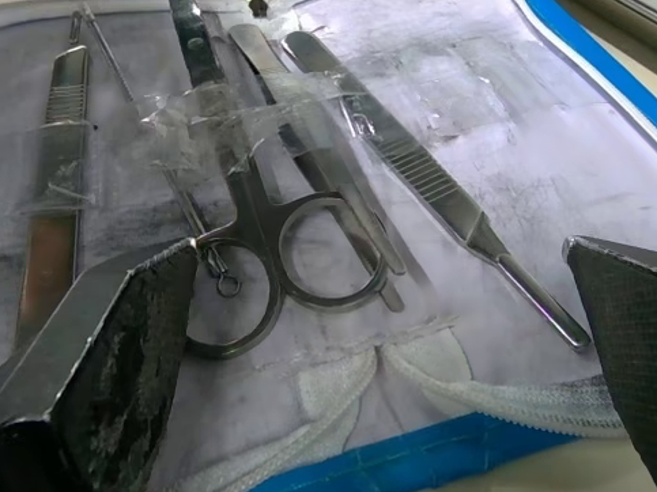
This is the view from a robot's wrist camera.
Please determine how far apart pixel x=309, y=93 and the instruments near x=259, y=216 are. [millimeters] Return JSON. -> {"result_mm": 43}
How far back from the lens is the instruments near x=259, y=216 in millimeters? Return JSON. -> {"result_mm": 106}
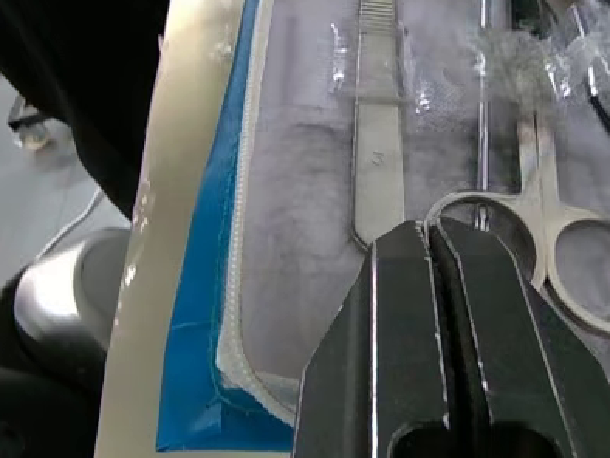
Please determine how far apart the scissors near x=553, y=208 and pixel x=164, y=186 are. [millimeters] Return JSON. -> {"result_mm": 115}
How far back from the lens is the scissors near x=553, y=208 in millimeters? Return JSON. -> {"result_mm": 110}
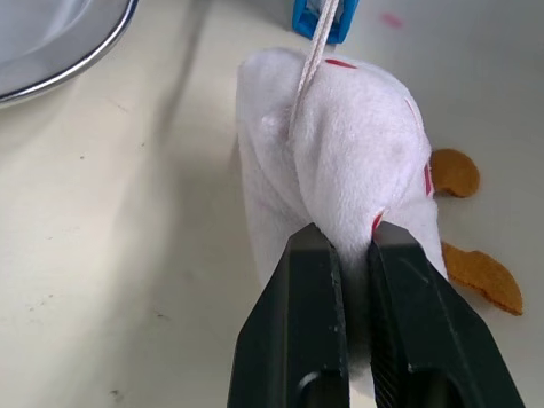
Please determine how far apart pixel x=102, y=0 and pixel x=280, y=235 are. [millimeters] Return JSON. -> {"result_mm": 93}
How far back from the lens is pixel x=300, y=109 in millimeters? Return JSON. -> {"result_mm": 91}
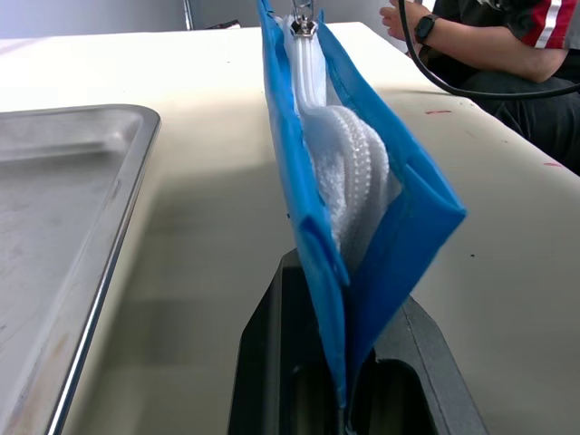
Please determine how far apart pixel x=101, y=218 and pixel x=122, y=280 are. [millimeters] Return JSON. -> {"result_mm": 28}
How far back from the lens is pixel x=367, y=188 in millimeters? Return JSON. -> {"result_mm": 66}
